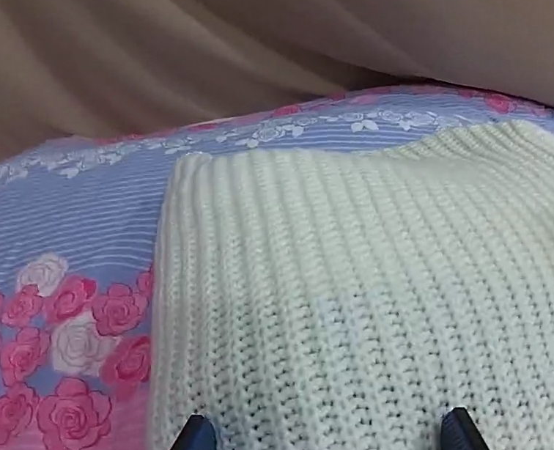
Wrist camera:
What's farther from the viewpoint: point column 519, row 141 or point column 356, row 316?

Point column 519, row 141

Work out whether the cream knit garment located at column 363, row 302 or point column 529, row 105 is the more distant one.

Point column 529, row 105

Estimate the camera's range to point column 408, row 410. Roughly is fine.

4in

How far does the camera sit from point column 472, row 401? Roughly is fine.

4in

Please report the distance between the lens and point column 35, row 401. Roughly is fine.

7in

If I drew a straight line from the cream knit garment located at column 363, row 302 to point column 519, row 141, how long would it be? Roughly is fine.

6in

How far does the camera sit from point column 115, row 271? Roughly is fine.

10in

